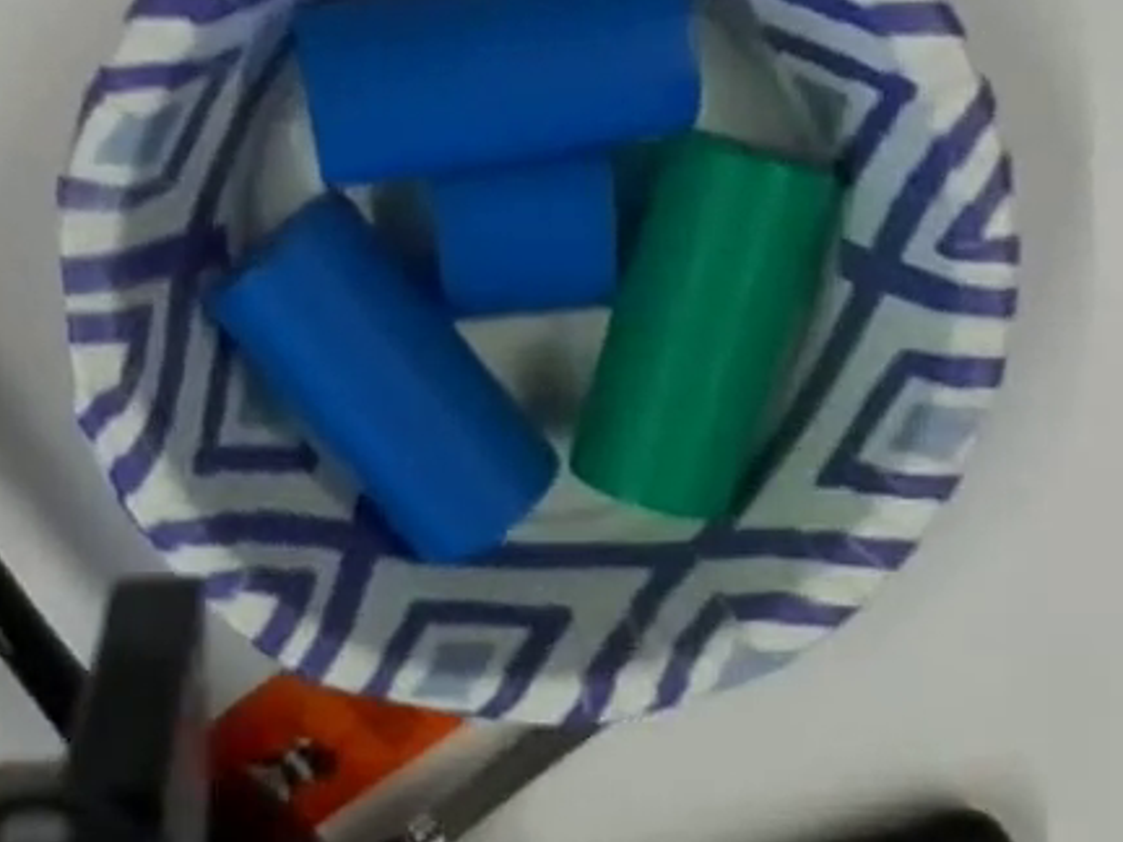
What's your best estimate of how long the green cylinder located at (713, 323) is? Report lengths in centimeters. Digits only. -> 6.1
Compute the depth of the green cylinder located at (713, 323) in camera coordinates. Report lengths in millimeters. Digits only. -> 308
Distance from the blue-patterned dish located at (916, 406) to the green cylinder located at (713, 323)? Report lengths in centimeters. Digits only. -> 3.5
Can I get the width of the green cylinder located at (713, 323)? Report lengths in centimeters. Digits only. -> 3.1
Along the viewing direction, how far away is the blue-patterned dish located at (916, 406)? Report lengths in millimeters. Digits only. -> 307
